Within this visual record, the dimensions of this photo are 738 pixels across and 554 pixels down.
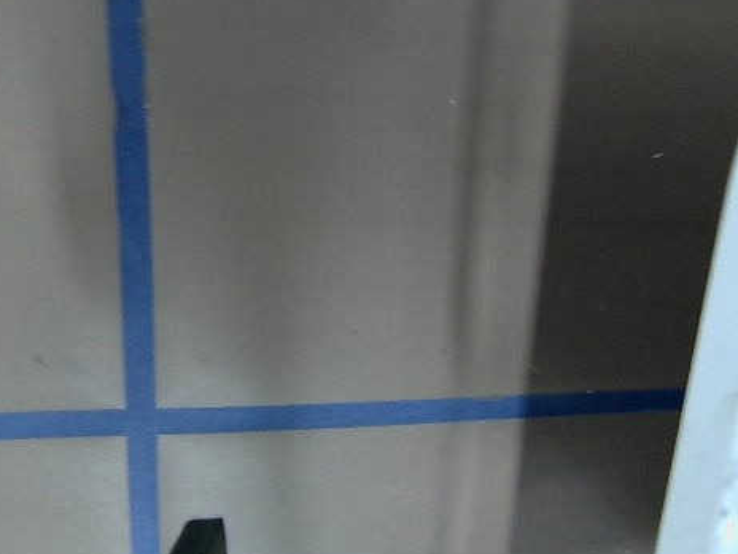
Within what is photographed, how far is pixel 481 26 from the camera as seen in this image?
24.8 cm

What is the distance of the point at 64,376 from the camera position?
0.25 m

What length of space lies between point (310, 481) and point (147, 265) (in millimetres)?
103

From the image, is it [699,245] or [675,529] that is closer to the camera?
[675,529]

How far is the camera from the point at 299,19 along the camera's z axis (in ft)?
0.77

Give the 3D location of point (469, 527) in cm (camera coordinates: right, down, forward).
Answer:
(4.2, 10.4, 30.3)

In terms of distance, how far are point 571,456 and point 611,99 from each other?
0.471 feet

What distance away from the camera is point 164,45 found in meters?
0.23

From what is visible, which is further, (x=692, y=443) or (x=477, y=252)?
(x=477, y=252)

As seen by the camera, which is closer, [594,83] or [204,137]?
[204,137]

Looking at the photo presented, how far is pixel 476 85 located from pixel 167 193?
0.11m

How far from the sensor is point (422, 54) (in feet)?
0.81

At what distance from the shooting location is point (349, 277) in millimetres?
262

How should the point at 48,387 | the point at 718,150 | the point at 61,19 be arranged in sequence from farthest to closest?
1. the point at 718,150
2. the point at 48,387
3. the point at 61,19

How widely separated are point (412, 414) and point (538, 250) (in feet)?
0.26

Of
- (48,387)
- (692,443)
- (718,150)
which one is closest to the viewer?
(692,443)

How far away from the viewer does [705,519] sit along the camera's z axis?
0.13m

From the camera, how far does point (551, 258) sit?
0.28m

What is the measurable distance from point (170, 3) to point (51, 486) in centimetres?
16.9

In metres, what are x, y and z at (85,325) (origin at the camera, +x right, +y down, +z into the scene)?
(-0.095, 0.016, 0.248)

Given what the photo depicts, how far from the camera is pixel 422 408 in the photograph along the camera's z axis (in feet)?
0.93

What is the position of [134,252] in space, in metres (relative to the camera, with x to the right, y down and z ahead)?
(-0.077, -0.008, 0.244)

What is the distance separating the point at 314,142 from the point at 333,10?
4.2 cm
